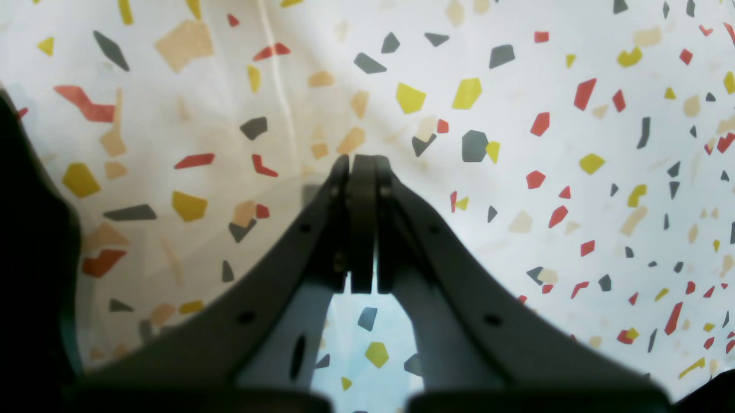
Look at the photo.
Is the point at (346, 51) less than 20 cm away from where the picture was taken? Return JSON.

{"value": true}

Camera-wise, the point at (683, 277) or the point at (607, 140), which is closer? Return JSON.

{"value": "point at (607, 140)"}

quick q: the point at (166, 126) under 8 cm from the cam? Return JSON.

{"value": false}

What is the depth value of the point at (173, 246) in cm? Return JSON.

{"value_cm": 12.6}

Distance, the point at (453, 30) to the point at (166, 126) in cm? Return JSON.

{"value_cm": 11.8}

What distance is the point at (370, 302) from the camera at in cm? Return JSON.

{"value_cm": 14.7}

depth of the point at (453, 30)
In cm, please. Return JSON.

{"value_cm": 12.7}

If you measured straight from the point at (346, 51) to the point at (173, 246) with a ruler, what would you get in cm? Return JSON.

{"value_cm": 10.3}

